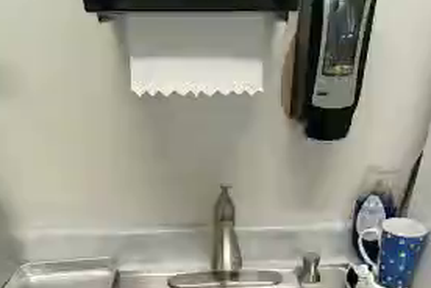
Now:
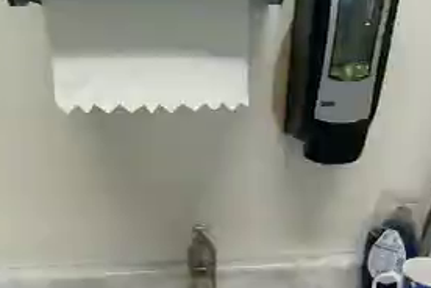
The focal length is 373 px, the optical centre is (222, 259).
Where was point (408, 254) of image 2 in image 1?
[387, 215]
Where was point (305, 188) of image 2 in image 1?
[306, 164]
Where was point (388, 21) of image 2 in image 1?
[365, 33]
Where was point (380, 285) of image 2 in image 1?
[365, 241]
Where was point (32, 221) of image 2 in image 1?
[89, 187]
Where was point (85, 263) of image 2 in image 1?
[128, 223]
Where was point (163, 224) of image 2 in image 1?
[192, 191]
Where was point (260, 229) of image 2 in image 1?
[269, 197]
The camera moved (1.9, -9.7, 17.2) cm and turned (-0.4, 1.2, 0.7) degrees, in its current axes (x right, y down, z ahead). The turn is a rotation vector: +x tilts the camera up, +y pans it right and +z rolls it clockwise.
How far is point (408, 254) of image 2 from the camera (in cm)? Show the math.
Same point in image 1: (387, 215)
Lens distortion: small
Without the rotation = (387, 215) rotated by (0.4, -1.2, -0.7) degrees = (377, 211)
Shift in y = 211 - 254 = -43 px
Pixels from centre = 211 - 259 = -48 px
Depth = (focal length * move down - pixels from centre * move ahead) / shift = (373 * (-9.7) - (-48) * 17.2) / (-43) = (-3618.1 - (-825.6)) / (-43) = -2792.5 / (-43) = 64.9 cm
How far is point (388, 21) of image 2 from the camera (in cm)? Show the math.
Same point in image 1: (365, 33)
Lens distortion: small
Without the rotation = (365, 33) rotated by (0.4, -1.2, -0.7) degrees = (354, 30)
Shift in x = 354 - 388 = -34 px
Pixels from centre = 354 - 222 = 132 px
Depth = (focal length * move right - pixels from centre * move ahead) / shift = (373 * 1.9 - 132 * 17.2) / (-34) = (708.7 - 2270.4) / (-34) = -1561.7 / (-34) = 45.9 cm
